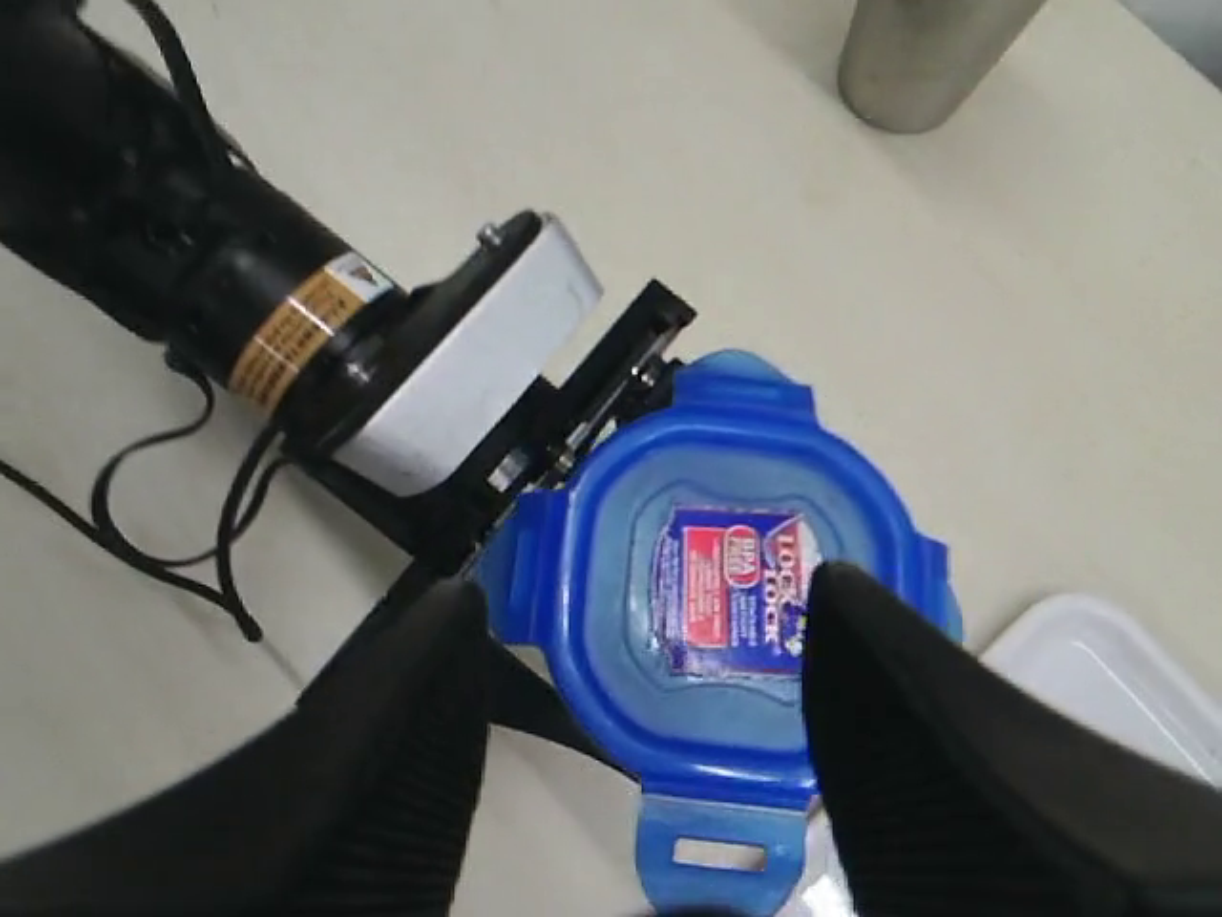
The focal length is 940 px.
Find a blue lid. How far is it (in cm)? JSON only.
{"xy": [655, 577], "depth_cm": 20.1}
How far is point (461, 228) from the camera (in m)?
0.419
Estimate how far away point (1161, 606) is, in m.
0.399
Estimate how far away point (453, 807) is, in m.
0.099
